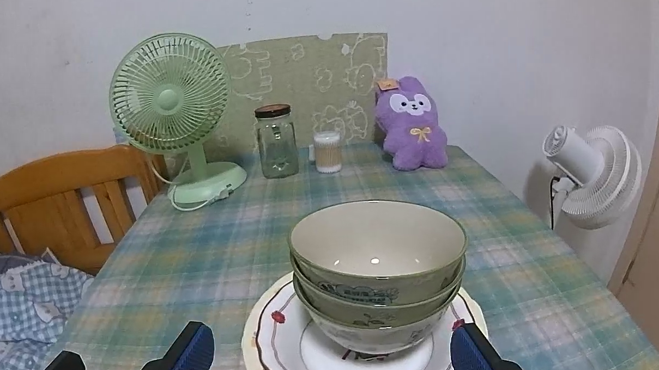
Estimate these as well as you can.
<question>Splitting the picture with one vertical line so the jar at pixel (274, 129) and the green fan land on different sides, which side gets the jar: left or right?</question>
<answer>right</answer>
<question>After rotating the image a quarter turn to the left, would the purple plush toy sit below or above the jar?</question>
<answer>above</answer>
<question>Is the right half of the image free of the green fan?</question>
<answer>yes</answer>
